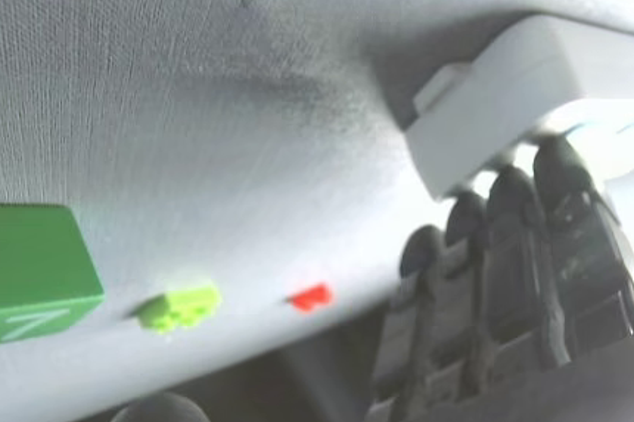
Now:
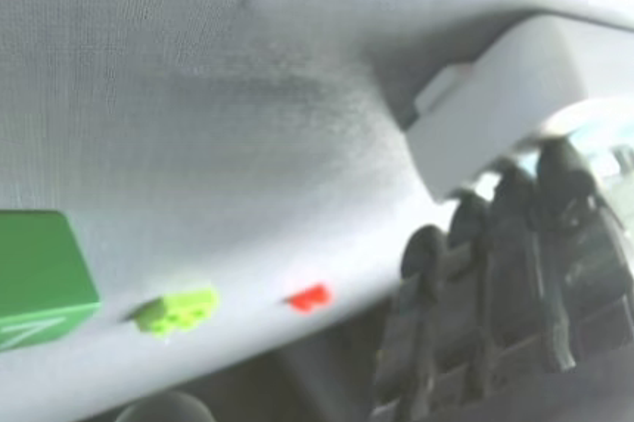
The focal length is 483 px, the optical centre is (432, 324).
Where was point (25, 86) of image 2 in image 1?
[33, 81]
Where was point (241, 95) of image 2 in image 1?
[242, 92]
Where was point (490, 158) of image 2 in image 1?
[487, 156]
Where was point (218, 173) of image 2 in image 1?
[220, 170]
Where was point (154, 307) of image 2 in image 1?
[156, 304]
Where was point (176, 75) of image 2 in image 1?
[179, 73]
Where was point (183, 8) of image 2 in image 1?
[186, 6]
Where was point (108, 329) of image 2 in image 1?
[111, 325]
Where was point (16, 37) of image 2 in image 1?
[25, 34]
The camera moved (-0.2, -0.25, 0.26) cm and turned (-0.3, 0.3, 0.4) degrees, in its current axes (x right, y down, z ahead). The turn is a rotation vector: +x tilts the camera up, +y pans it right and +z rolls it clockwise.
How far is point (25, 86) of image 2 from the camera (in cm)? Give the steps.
In image 1: (33, 81)
Lens distortion: too large to triangulate
Depth ≈ 9.0 cm
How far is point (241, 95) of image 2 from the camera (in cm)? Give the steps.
In image 1: (242, 92)
Lens distortion: small
With the camera's turn undone = (242, 92) rotated by (0.3, -0.3, -0.4) degrees = (237, 90)
Disparity in y = 90 − 95 = -5 px, too small to triangulate
Depth ≈ 12.4 cm
